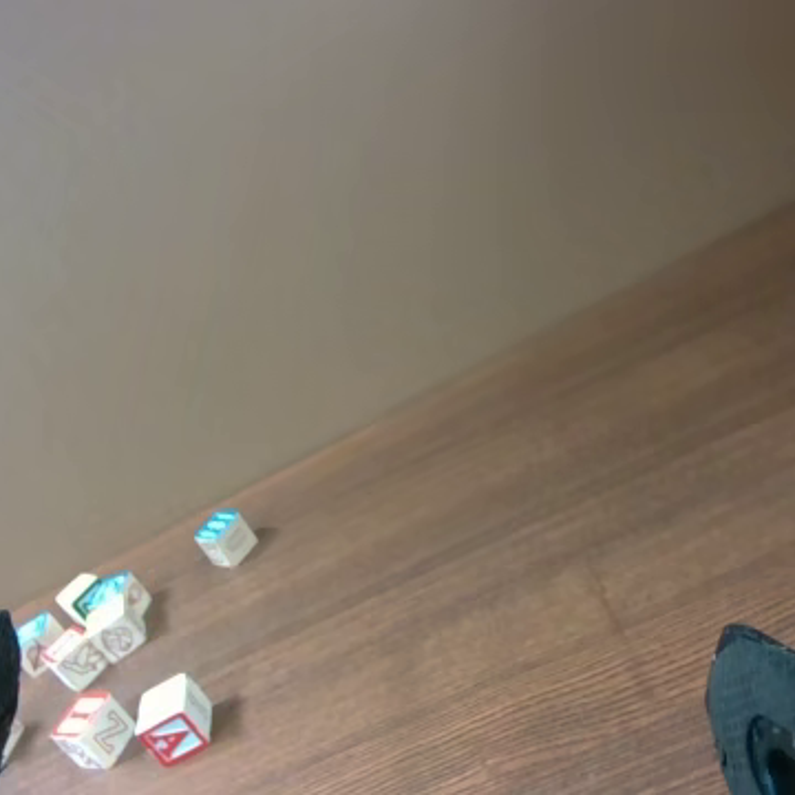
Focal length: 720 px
1. The red-faced cube seen at (177,709) width?
approximately 39 millimetres
2. Could you work out the distance between the red-faced cube seen at (177,709) and the blue-faced cube seen at (226,539)?
approximately 173 millimetres
3. What's the depth of the blue-faced cube seen at (226,539) in this frame?
approximately 540 millimetres
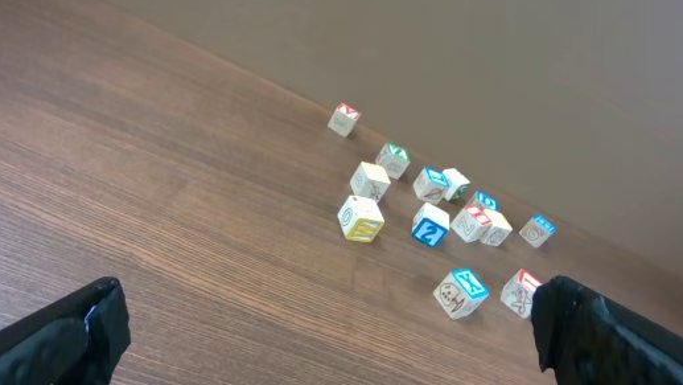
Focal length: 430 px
4. The blue-faced cube seen at (461,291) width?
approximately 42 millimetres
5. What's the depth of the blue-faced cube seen at (461,291) in this frame?
approximately 373 millimetres
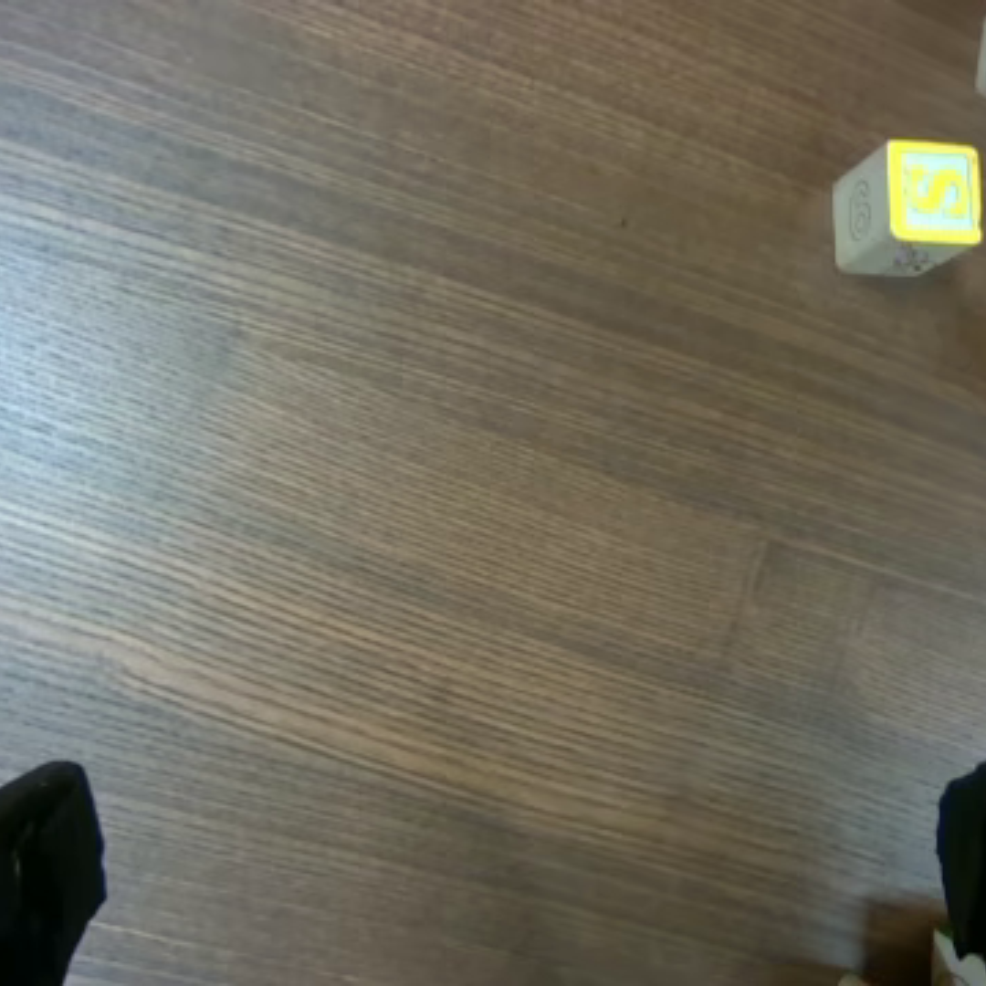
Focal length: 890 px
6. The yellow-faced cube seen at (907,204) width?
approximately 41 millimetres
7. What's the depth of the yellow-faced cube seen at (907,204) in this frame?
approximately 252 millimetres
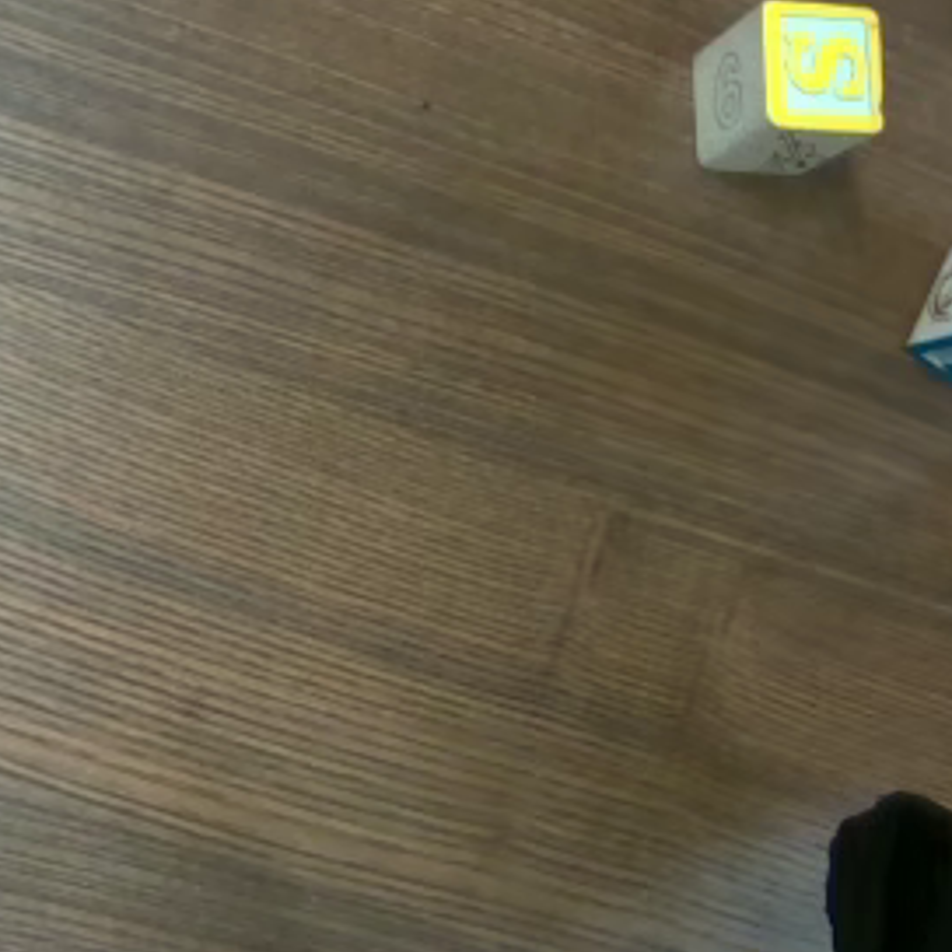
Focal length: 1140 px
8. What's the depth of the yellow-faced cube seen at (789,96) in this frame?
approximately 251 millimetres
